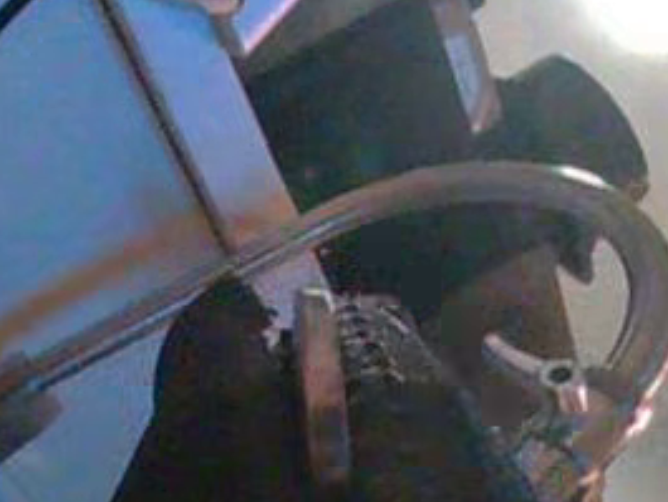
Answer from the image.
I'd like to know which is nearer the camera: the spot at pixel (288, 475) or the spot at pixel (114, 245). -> The spot at pixel (288, 475) sits closer.
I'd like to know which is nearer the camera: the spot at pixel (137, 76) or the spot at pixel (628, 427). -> The spot at pixel (628, 427) sits closer.
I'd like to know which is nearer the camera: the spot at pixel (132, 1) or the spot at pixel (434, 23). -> The spot at pixel (132, 1) sits closer.
